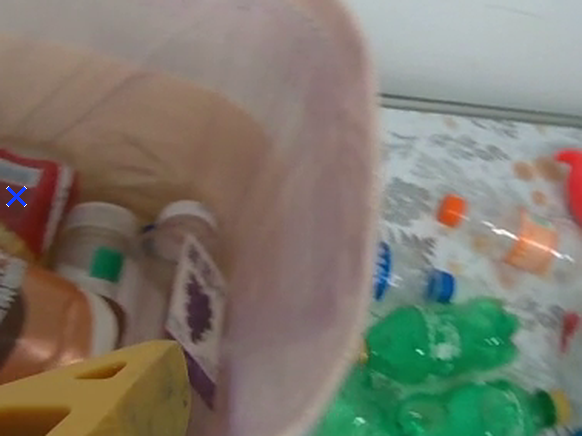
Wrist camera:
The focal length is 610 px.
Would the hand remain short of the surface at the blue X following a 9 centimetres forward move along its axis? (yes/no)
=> yes
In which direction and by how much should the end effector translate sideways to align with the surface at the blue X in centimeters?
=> left 21.2
